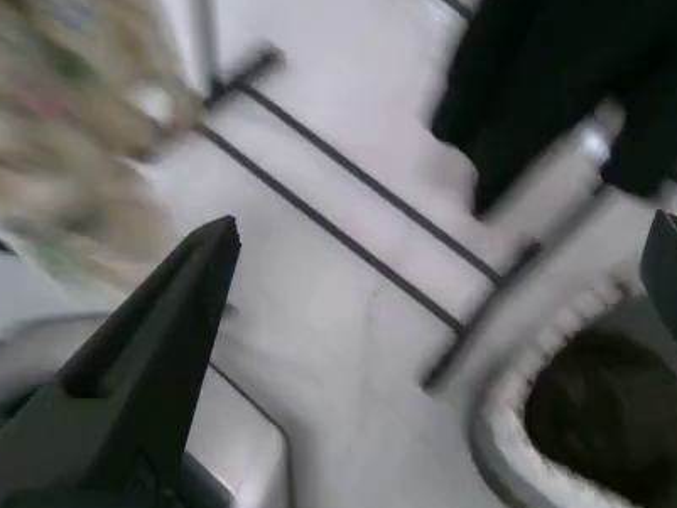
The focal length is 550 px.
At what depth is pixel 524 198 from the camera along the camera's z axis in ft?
3.912

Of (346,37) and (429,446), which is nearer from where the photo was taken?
(429,446)

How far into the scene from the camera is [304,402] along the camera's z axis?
959 millimetres

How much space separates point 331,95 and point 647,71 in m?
0.917

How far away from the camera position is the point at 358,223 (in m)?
1.113

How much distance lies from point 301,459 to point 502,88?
660 millimetres

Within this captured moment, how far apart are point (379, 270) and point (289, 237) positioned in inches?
7.31

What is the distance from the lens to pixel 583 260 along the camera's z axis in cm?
114.2

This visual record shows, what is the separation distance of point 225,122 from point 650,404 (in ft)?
3.277

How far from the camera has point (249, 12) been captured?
131.5cm

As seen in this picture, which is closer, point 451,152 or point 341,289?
point 341,289

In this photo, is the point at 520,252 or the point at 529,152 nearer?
the point at 529,152

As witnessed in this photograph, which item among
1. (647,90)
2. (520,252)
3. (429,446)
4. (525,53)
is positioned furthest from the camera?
(520,252)

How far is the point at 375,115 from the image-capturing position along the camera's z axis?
1236mm

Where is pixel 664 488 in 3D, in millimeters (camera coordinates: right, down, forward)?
(516, 373, 814)

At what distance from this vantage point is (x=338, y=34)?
132.5 cm

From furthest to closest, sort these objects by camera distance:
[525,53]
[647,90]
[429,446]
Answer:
[429,446], [525,53], [647,90]

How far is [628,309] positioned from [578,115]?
17.94 inches

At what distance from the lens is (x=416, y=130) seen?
123.2 cm

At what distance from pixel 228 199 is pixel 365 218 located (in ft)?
0.889

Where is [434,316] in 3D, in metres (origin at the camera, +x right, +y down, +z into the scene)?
(0.188, 0.121, 1.050)

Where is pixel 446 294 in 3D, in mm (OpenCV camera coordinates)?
(216, 80, 1071)

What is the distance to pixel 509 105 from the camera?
24.75 inches
